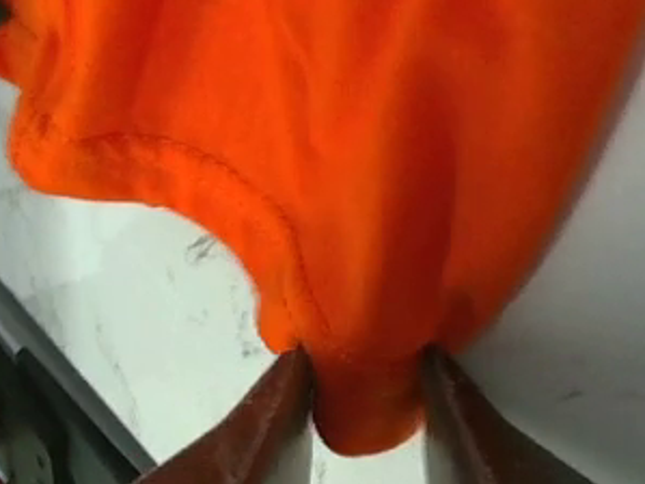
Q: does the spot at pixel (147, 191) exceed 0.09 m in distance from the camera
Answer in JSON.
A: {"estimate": true}
